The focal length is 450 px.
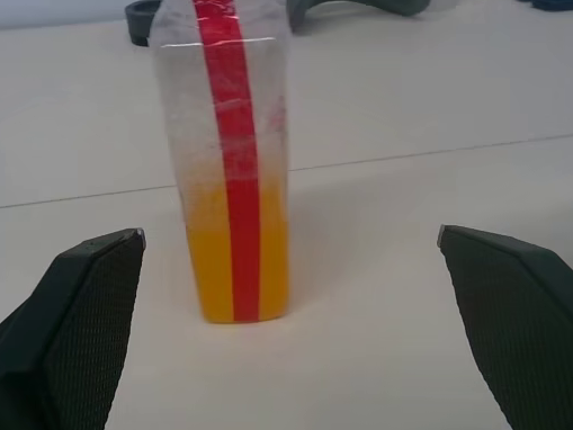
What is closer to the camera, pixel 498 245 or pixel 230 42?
pixel 498 245

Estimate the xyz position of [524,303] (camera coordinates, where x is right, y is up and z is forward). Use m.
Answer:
(0.039, -0.014, 0.075)

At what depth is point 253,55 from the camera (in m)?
0.14

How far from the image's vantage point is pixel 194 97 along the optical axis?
149 millimetres

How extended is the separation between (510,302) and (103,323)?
7.0 cm

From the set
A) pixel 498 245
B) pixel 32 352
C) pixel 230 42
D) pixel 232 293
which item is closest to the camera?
pixel 32 352

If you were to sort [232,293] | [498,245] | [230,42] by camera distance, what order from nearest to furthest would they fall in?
[498,245] < [230,42] < [232,293]

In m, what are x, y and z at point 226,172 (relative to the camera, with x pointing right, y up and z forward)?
(-0.022, 0.016, 0.164)

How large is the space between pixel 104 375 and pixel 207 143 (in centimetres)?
9.9

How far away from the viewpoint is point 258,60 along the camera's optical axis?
14.5cm

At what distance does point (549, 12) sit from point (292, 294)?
22.05 inches

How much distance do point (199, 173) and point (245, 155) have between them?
0.02 meters

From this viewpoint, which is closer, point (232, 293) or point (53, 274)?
point (53, 274)

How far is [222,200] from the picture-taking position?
0.562ft

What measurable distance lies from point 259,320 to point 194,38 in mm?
129

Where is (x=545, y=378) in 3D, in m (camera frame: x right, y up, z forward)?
(0.039, -0.025, 0.070)

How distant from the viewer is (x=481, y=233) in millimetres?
95

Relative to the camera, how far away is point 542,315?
0.233 feet

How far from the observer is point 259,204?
17.4cm

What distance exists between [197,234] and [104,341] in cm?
10.7

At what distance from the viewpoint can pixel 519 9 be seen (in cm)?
58.0

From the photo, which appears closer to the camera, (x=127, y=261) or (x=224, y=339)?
(x=127, y=261)

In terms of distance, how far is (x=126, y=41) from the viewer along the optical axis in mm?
510
